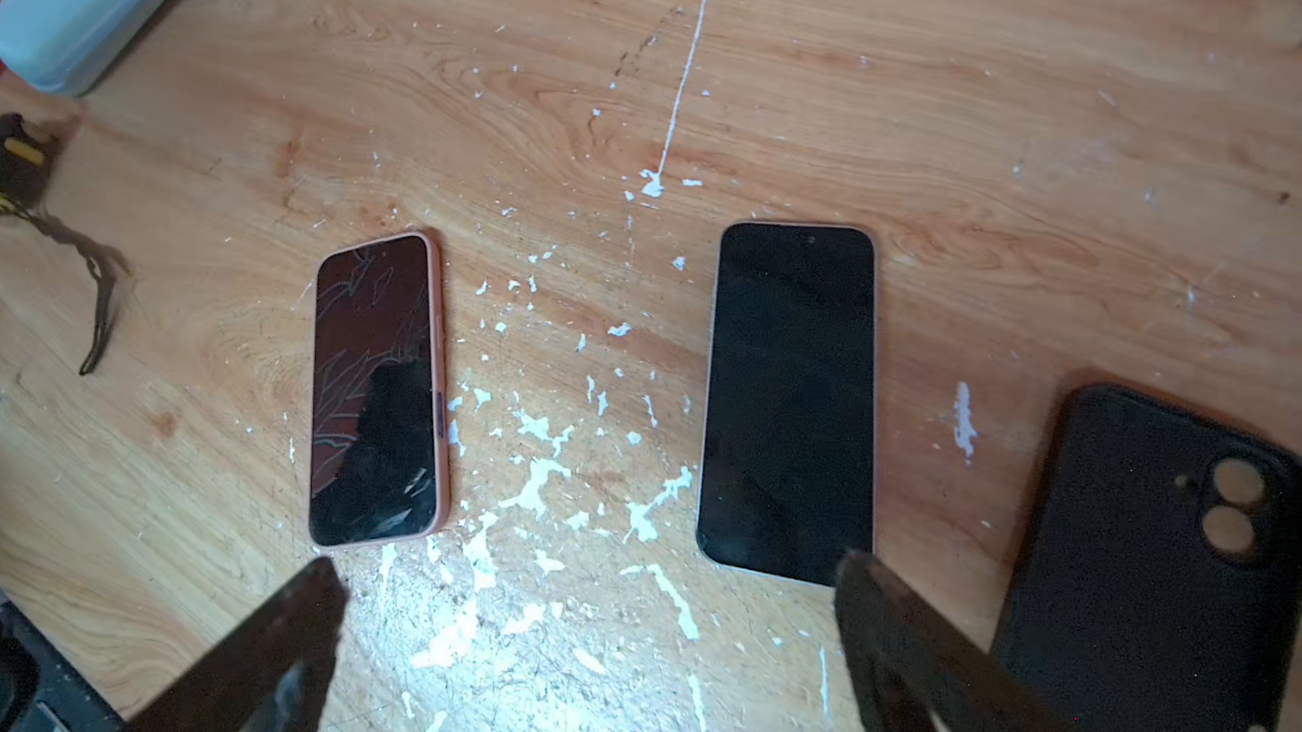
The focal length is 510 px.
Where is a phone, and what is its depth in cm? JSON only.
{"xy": [786, 399], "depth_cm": 22.7}
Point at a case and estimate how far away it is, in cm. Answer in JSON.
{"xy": [1158, 556], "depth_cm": 19.0}
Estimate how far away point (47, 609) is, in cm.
28.3
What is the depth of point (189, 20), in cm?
40.1
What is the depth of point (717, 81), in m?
0.289
